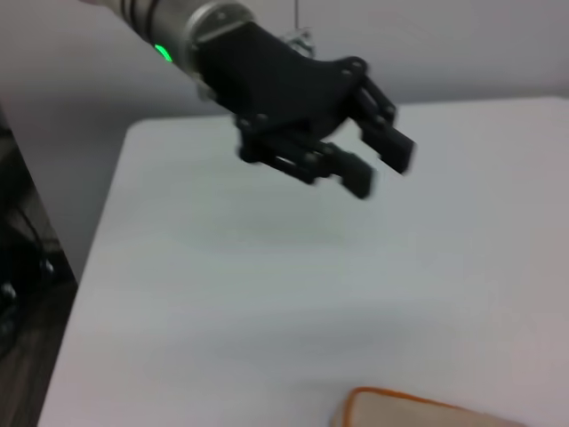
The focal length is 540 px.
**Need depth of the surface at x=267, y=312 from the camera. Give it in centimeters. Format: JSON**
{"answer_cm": 46.5}

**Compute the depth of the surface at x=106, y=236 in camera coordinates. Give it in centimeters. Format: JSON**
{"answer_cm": 54.1}

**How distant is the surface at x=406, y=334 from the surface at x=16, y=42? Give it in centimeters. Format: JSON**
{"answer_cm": 57.2}

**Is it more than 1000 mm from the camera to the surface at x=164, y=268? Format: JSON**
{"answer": false}

